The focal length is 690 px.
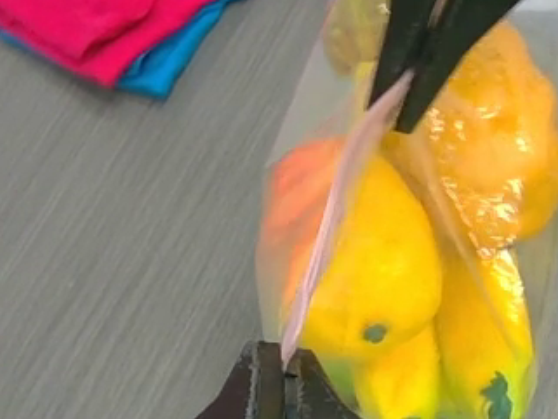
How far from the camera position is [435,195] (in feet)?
0.74

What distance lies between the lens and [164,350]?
477mm

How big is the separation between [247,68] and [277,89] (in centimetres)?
3.6

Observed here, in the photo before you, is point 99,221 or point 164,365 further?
point 99,221

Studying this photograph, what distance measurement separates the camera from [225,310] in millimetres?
484

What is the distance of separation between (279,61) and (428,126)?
37.1cm

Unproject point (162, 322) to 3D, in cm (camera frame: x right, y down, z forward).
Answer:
(-8.4, 8.2, 48.8)

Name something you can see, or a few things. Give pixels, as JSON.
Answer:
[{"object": "pale pink zipper", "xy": [339, 195]}]

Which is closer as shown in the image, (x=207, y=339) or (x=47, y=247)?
(x=207, y=339)

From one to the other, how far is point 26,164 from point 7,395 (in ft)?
0.66

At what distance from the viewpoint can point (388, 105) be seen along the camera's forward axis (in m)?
0.18

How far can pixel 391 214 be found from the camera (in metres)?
0.21

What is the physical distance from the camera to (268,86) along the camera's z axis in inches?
22.86

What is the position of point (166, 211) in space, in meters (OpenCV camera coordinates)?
(-0.088, 0.002, 0.537)

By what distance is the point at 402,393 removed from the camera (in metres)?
0.21

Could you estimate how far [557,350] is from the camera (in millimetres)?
425

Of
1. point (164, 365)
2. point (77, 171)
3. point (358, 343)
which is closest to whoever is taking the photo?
point (358, 343)

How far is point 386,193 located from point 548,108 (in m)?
0.07
